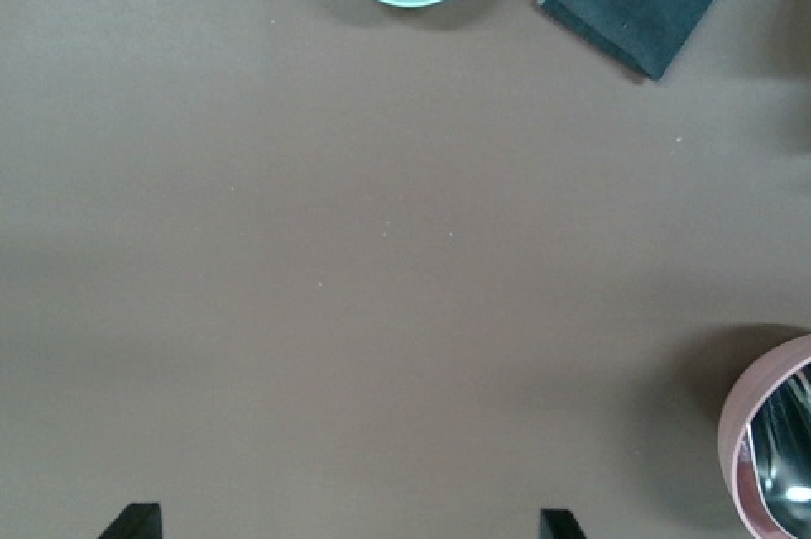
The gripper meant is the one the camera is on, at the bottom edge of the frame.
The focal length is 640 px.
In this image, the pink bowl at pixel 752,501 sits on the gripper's right.
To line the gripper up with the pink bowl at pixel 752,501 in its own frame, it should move 28.9 cm right and 14.2 cm down.
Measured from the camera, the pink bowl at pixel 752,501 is 49.3 cm away.
